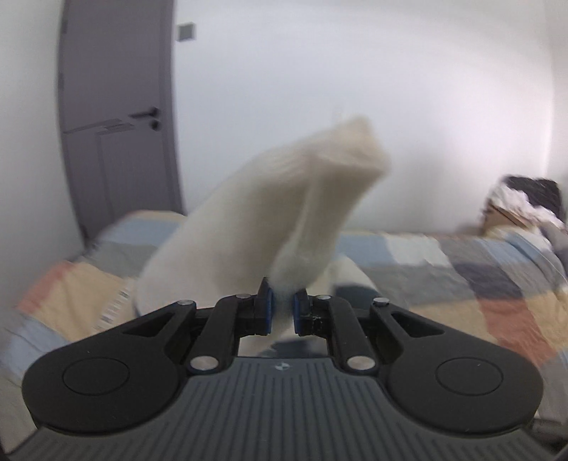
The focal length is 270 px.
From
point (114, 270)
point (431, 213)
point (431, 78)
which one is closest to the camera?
point (114, 270)

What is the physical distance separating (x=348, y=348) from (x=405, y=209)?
4.133ft

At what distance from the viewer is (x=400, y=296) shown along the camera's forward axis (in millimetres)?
531

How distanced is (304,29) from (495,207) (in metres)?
1.288

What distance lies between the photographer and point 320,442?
36 millimetres

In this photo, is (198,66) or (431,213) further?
(431,213)

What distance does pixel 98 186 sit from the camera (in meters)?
1.308

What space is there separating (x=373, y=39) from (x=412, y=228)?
2.955 feet

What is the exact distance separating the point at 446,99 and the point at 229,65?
968mm

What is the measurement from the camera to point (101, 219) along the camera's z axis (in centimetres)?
140.6

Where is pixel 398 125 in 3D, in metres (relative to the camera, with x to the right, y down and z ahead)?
(0.503, -0.420, 1.031)

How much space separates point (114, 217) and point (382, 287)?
149.4cm

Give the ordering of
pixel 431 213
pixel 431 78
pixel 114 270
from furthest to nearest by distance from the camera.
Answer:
pixel 431 213 → pixel 431 78 → pixel 114 270

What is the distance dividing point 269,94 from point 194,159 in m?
0.459

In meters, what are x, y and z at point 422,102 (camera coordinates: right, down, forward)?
(0.613, -0.524, 0.970)

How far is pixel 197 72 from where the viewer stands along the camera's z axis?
101.2 centimetres

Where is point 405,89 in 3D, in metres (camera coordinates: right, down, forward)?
(0.524, -0.568, 0.957)

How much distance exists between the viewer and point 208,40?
37.01 inches

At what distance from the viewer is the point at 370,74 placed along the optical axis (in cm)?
95.0

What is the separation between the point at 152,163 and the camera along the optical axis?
1.222 m

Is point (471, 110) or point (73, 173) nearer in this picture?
point (471, 110)

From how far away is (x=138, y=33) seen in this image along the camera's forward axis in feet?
3.033
